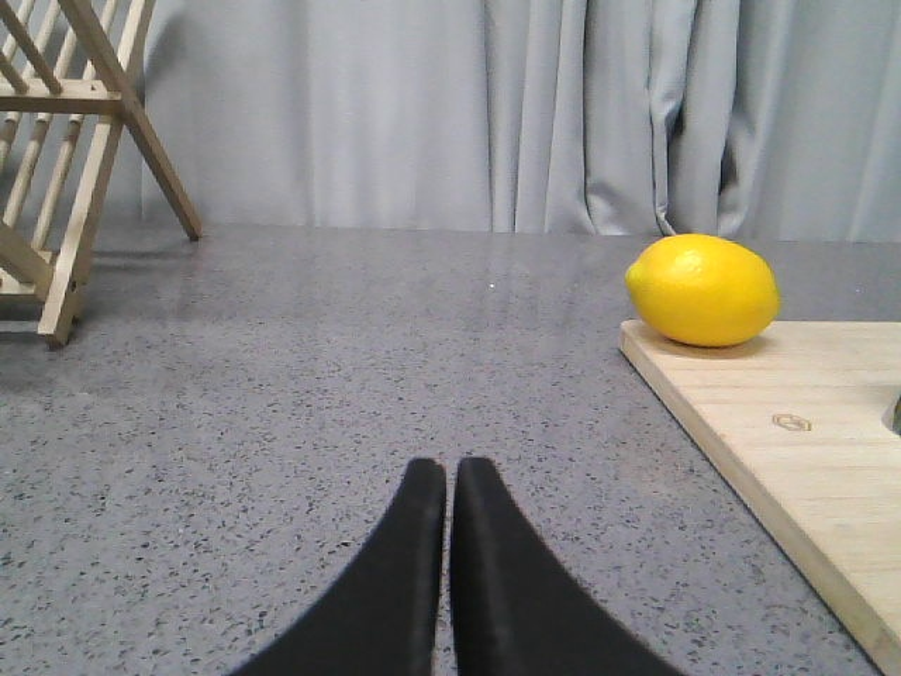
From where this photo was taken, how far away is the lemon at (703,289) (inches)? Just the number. 14.9
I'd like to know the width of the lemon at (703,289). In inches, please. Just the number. 3.2
